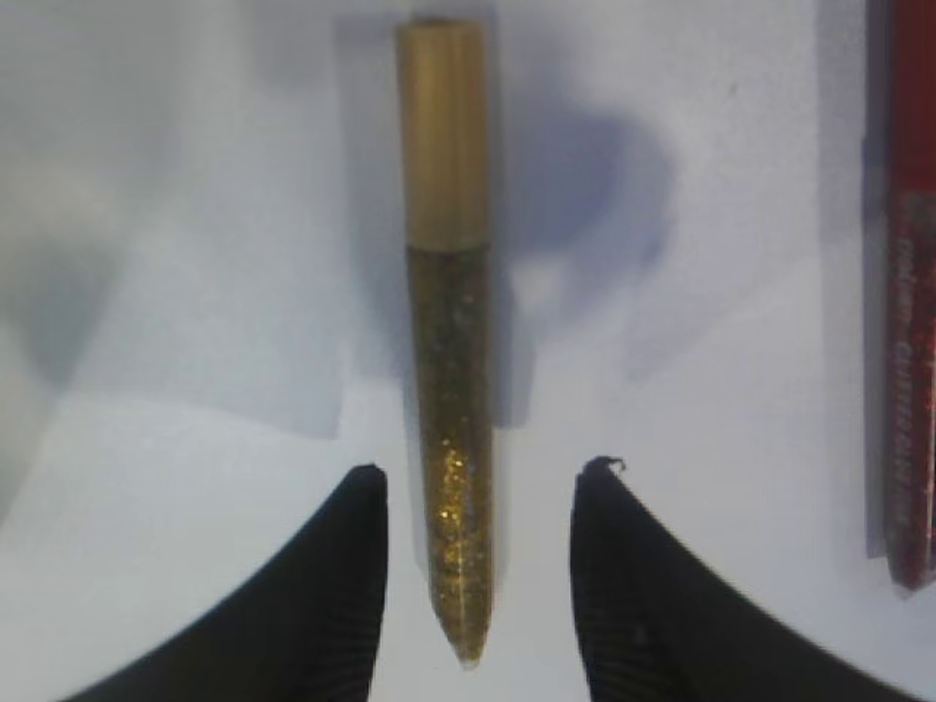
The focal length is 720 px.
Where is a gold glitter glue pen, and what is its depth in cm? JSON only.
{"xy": [440, 51], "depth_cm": 10.3}
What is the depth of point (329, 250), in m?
0.125
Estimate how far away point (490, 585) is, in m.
0.151
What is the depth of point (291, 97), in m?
0.113
